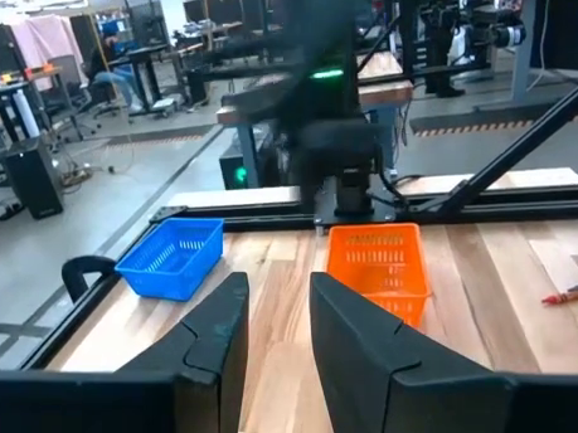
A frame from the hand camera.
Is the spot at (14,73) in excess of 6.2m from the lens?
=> nope
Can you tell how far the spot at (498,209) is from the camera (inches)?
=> 25.0in
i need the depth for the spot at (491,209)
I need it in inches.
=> 25.0in
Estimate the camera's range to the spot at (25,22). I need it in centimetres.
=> 406.8cm
